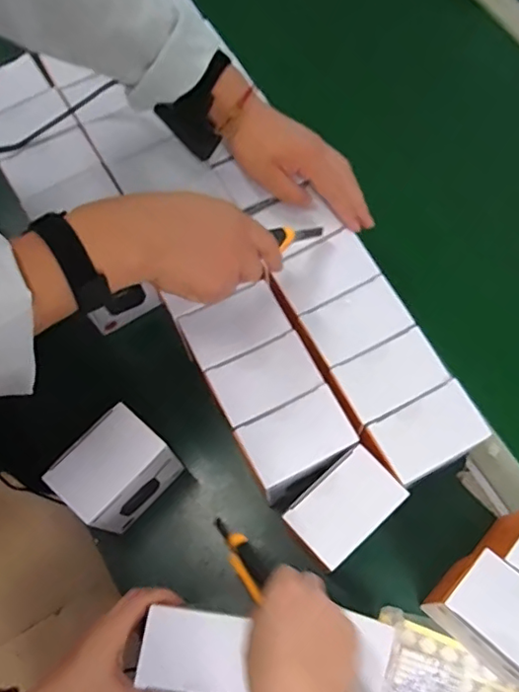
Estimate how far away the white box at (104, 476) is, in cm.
56.0
